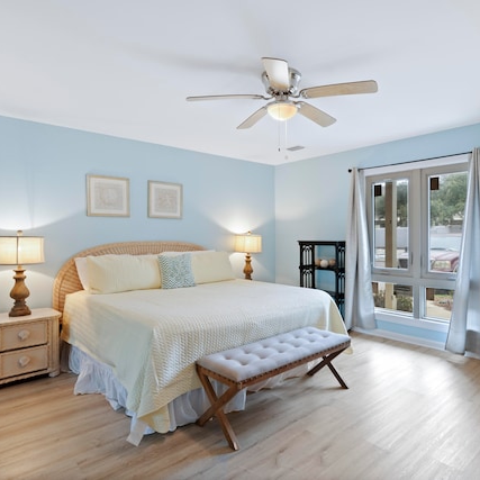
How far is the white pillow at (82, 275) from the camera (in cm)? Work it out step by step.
Edge pixels: (80, 257), (83, 289)
True size ≈ 32.9 cm
Size in the image = sqrt((83 - 80)^2 + (289 - 257)^2) = 32 px
Focal length ≈ 350 px
Depth = focal length * true size / size in the image = 350 * 32.9 / 32 = 359.8 cm
